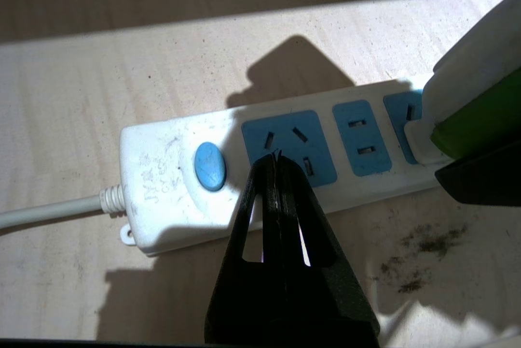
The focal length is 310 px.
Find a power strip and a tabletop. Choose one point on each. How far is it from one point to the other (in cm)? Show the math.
Power strip: pixel (169, 178), depth ~ 13.7 cm
Tabletop: pixel (34, 96), depth ~ 17.3 cm
Offset across the image ~ 9.7 cm
Depth offset = 17.3 - 13.7 = 3.6 cm
Straight-line distance = sqrt(offset across the image**2 + depth offset**2) = sqrt(9.7**2 + 3.6**2) = 10.3 cm
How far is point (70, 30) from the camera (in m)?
0.187
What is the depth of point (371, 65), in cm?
19.4
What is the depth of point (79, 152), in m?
0.166
